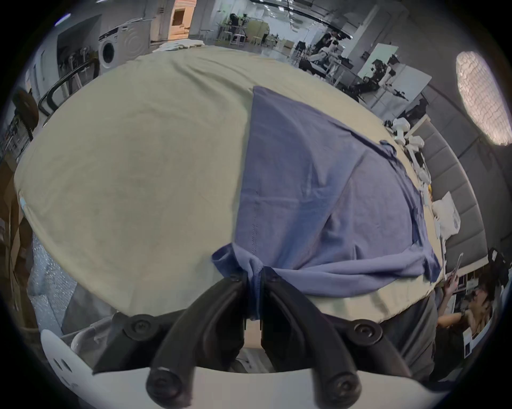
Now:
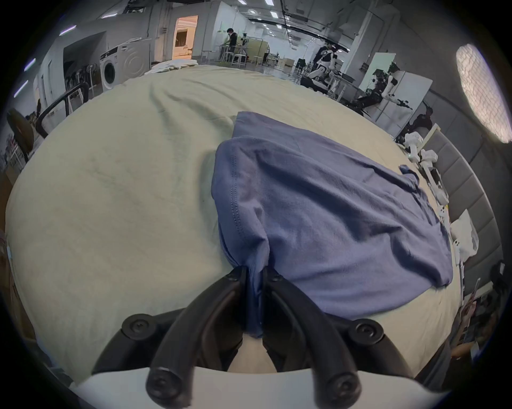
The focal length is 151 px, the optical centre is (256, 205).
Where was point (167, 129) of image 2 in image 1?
[206, 92]
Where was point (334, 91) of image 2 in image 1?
[332, 75]
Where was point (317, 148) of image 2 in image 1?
[308, 113]
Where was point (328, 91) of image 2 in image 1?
[326, 76]
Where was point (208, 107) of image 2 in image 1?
[231, 81]
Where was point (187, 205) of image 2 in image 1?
[233, 129]
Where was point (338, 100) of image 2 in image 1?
[335, 84]
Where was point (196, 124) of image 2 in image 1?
[226, 91]
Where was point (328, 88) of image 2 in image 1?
[326, 72]
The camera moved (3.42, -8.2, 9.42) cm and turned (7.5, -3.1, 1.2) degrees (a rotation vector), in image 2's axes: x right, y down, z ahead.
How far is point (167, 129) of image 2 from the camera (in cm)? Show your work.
Same point in image 1: (206, 92)
Lens distortion: too large to triangulate
Estimated depth ~ 17.1 cm
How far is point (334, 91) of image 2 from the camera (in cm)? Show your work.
Same point in image 1: (332, 75)
Lens distortion: too large to triangulate
Estimated depth ~ 282.8 cm
